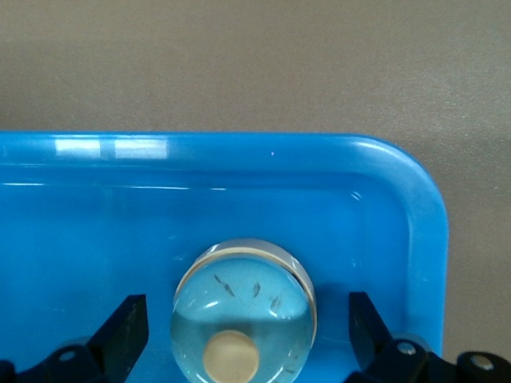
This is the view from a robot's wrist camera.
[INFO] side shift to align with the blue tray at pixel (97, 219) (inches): left by 3
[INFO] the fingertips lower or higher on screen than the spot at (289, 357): higher
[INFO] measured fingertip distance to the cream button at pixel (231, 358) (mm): 48
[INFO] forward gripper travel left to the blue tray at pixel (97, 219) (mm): 5
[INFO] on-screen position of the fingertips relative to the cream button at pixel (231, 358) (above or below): above
